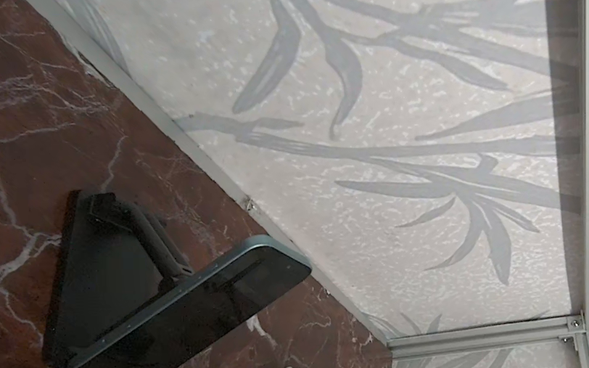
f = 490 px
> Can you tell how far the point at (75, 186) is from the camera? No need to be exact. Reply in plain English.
41 cm or so.
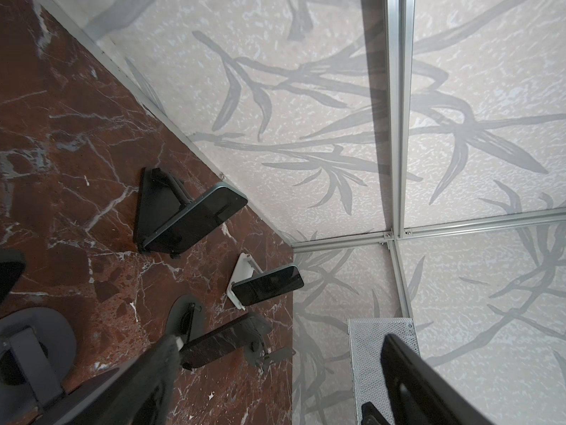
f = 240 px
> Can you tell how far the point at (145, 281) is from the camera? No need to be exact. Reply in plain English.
34 cm or so.
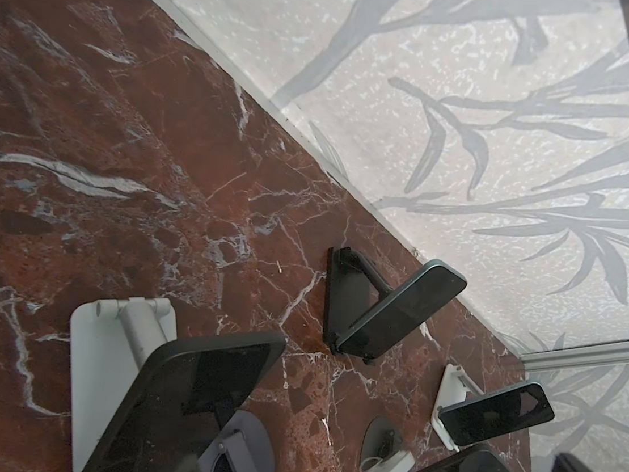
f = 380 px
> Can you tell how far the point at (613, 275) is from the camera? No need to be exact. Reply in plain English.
59 cm or so.
